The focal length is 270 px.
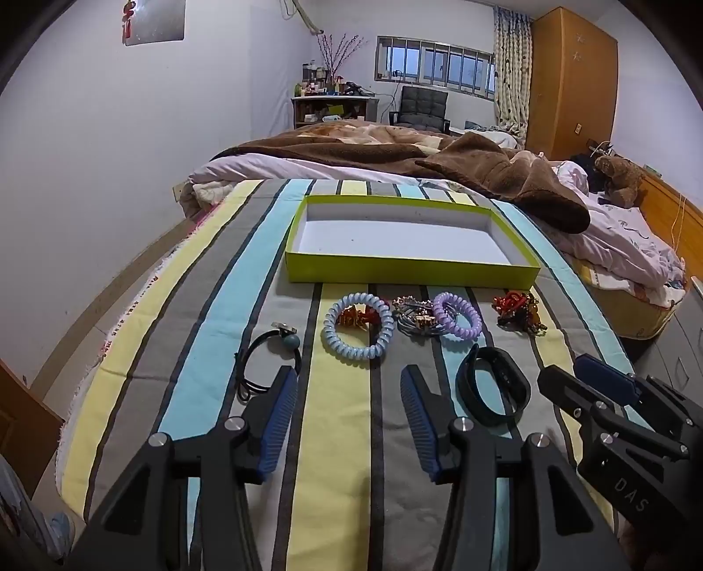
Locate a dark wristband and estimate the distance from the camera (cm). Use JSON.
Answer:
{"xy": [492, 384], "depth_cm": 18.4}

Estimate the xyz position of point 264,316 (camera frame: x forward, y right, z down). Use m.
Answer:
(0.230, -0.072, 0.013)

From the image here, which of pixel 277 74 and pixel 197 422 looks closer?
pixel 197 422

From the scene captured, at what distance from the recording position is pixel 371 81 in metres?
2.041

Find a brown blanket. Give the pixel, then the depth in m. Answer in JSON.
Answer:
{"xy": [483, 171], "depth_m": 0.655}

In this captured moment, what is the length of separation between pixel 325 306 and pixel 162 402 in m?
0.163

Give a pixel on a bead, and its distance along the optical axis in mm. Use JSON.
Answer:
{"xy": [268, 360], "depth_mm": 198}

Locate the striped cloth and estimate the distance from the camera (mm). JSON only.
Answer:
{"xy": [334, 439], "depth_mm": 155}

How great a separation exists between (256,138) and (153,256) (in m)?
1.222

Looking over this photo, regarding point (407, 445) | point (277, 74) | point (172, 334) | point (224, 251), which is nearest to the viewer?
point (407, 445)

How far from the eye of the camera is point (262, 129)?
1.739 metres

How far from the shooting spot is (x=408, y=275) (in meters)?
0.257

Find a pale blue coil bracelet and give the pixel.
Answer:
(358,326)

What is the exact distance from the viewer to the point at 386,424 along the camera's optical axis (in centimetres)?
16.3

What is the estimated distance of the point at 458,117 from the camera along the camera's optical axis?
6.673 ft

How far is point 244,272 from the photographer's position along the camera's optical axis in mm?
274

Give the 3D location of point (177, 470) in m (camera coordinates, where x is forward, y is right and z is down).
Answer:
(0.059, -0.052, 0.051)

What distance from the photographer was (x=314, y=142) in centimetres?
79.3

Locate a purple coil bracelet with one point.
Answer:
[457, 317]

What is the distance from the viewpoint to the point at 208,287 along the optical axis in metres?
0.254

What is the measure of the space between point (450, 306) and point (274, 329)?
159 millimetres

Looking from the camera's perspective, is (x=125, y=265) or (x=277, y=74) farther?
(x=277, y=74)

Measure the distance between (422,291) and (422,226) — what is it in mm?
142
